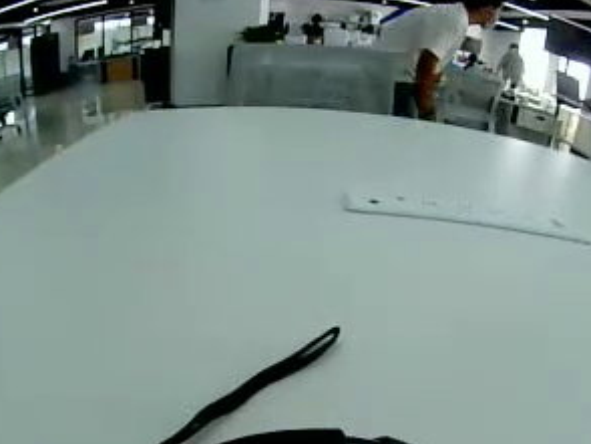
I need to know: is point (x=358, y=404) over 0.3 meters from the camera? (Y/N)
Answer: N.
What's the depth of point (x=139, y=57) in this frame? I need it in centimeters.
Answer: 514.3
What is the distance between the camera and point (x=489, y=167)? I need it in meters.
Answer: 0.626
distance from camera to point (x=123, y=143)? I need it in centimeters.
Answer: 63.0
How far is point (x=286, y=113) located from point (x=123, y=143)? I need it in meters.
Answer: 0.345
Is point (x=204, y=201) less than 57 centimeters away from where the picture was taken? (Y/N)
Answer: Y.
